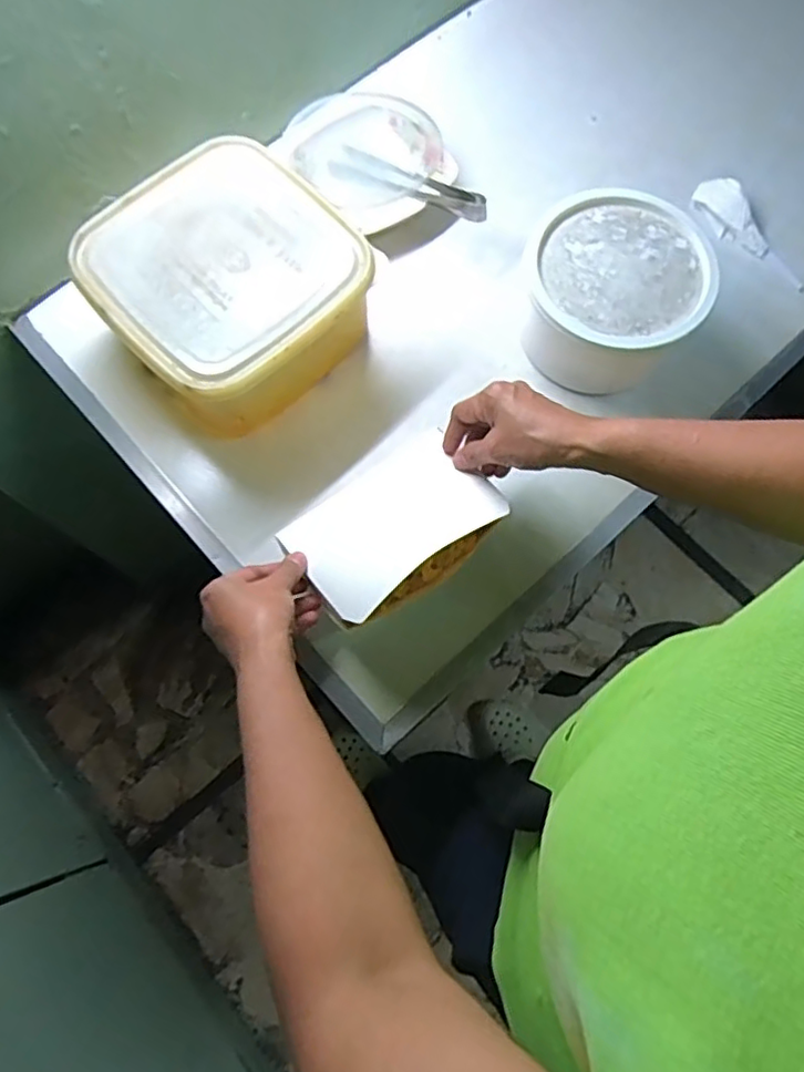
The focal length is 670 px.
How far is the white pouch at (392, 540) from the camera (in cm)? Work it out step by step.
Opposite edges: (324, 602), (489, 480)
Actual size ~ 17.7 cm
Size in the image = sqrt((489 - 324)**2 + (602 - 480)**2) = 205 px
Distance from the camera = focal length * actual size / size in the image = 670 * 17.7 / 205 = 57.8 cm
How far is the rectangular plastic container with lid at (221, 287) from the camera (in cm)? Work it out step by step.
Opposite edges: (132, 188), (318, 382)
Actual size ~ 24.9 cm
Size in the image = sqrt((318 - 132)**2 + (382 - 188)**2) = 269 px
Distance from the camera = focal length * actual size / size in the image = 670 * 24.9 / 269 = 62.0 cm
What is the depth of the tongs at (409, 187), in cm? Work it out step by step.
Opposite edges: (332, 160), (487, 216)
Actual size ~ 17.0 cm
Size in the image = sqrt((487 - 332)**2 + (216 - 160)**2) = 165 px
Distance from the camera = focal length * actual size / size in the image = 670 * 17.0 / 165 = 69.0 cm
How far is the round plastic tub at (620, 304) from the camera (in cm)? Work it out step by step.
Opposite edges: (612, 188), (612, 395)
Actual size ~ 19.4 cm
Size in the image = 395 - 188 = 207 px
Distance from the camera = focal length * actual size / size in the image = 670 * 19.4 / 207 = 62.8 cm
